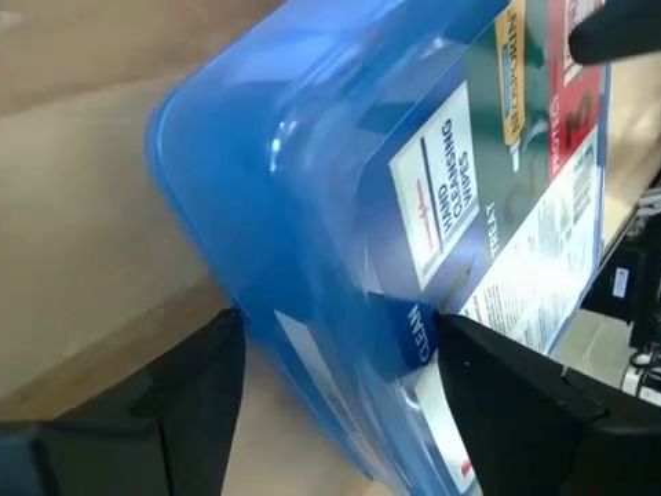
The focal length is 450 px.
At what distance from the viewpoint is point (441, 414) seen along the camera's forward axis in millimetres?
113

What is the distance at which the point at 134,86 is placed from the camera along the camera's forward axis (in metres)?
0.078

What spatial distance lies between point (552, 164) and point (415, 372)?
0.082 m

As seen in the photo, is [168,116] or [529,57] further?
[529,57]

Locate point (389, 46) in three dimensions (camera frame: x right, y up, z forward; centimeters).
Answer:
(1.0, 3.6, 8.2)

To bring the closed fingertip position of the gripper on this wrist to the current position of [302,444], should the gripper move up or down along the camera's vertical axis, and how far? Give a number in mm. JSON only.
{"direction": "down", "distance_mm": 37}

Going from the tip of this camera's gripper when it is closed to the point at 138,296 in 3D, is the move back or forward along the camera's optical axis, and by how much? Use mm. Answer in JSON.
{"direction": "back", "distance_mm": 23}

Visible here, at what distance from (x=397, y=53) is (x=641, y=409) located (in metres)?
0.069

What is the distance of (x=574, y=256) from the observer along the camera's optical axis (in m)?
0.166

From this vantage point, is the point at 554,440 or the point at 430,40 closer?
the point at 554,440

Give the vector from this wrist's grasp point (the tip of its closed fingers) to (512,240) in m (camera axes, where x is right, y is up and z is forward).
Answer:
(0.048, 0.022, 0.019)

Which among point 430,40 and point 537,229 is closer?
point 430,40

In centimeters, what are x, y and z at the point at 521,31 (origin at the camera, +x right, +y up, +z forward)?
(4.8, 5.5, 11.5)

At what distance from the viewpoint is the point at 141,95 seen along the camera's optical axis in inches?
3.13

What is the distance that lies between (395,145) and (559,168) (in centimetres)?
8.3

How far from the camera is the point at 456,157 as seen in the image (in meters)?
0.102

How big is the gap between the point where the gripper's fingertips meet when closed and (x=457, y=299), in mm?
30

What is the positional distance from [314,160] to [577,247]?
0.132m

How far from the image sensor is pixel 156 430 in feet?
0.178

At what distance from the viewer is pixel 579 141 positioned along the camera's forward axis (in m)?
0.153

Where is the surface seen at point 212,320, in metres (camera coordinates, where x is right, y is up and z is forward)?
(-0.026, -0.016, 0.098)

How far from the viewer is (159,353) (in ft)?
0.302

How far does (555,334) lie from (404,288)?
99mm

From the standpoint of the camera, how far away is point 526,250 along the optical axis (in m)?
0.136

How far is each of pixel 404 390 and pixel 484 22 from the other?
0.278ft

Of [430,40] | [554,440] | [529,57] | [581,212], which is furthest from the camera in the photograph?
[581,212]

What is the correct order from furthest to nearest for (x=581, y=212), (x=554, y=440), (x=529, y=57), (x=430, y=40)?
(x=581, y=212) > (x=529, y=57) > (x=430, y=40) > (x=554, y=440)
